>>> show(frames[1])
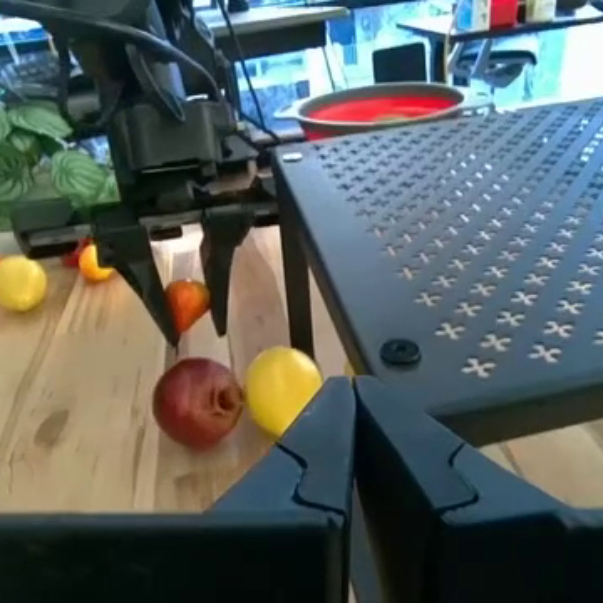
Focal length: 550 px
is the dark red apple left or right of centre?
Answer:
left
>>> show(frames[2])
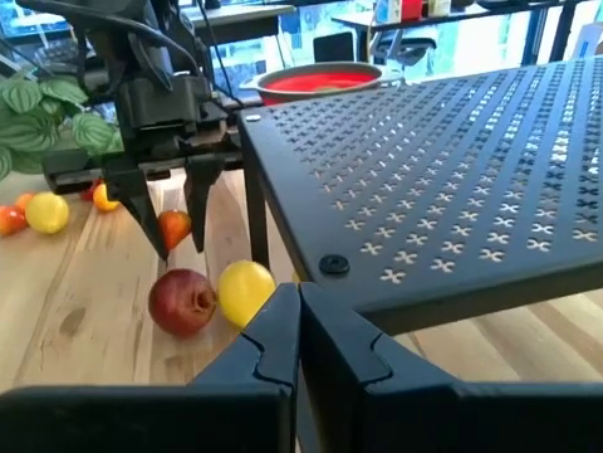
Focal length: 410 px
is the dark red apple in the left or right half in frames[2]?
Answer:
left
